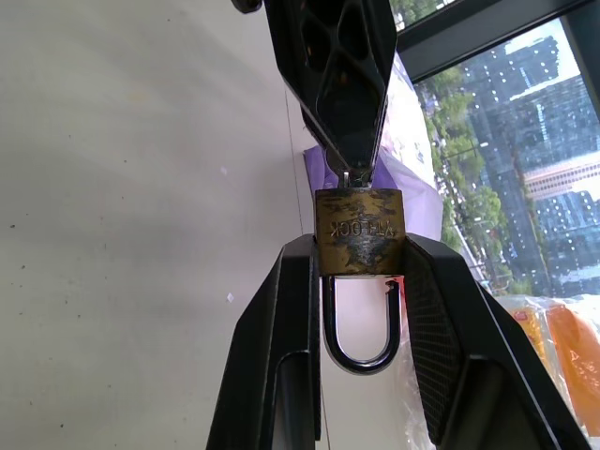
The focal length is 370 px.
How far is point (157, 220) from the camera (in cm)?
18.9
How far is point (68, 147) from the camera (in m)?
0.159
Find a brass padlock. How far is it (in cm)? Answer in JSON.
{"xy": [361, 233], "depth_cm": 9.7}
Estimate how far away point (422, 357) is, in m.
0.077
